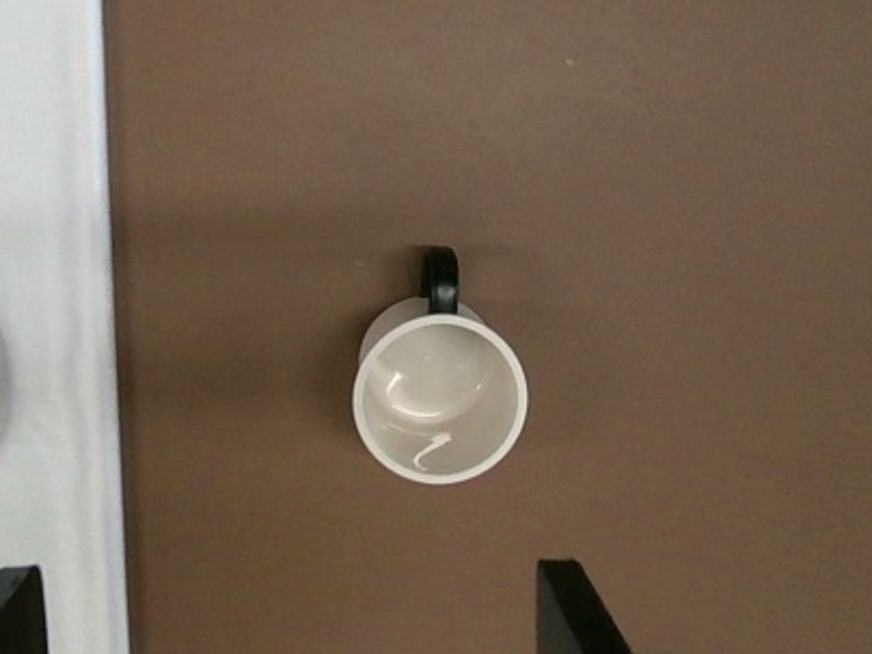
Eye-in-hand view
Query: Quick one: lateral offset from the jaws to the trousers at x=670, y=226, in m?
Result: I can't see the trousers here.
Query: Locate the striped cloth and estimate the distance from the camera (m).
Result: I can't tell, because I don't see any striped cloth.
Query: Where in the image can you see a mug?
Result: x=443, y=391
